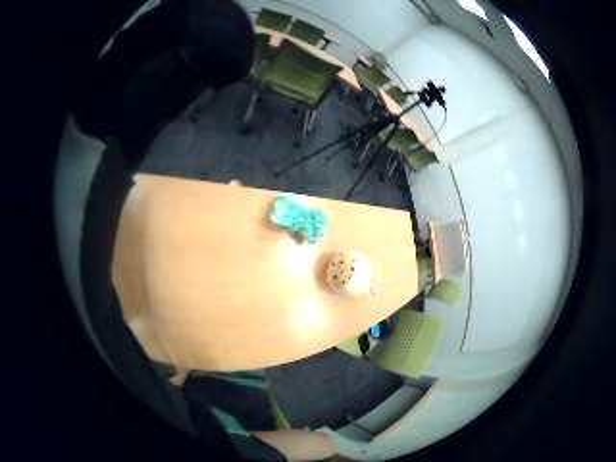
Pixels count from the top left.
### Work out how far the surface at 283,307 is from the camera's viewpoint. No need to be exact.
0.30 m

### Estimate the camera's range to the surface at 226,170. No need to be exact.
0.87 m

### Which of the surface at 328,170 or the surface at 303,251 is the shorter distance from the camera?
the surface at 303,251

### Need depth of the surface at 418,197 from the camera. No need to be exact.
2.01 m

